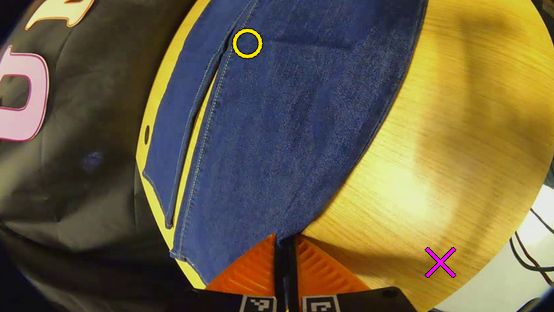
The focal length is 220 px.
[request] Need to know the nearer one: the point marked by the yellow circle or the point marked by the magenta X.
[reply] the point marked by the magenta X
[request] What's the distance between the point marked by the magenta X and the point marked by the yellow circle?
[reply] 25.2 cm
